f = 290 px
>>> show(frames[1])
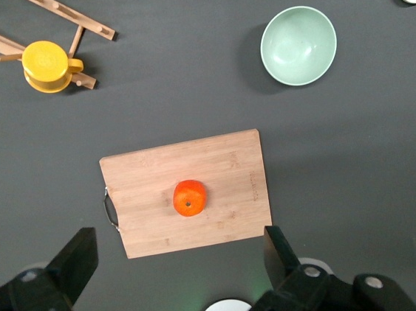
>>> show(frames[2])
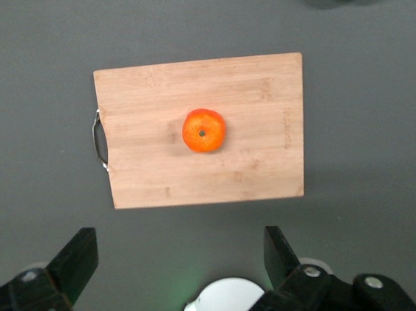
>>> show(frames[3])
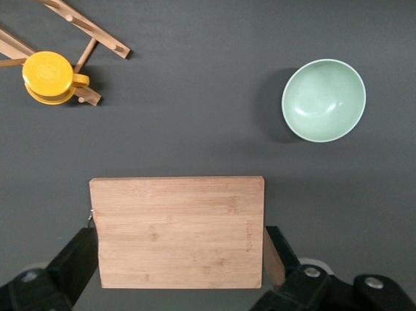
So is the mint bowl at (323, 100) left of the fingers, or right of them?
Right, as far as I can tell.
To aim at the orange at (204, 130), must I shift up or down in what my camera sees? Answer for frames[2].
It's up.
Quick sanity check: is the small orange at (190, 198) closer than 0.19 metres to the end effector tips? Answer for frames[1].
No
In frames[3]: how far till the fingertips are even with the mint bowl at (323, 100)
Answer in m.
0.345 metres from the fingertips.
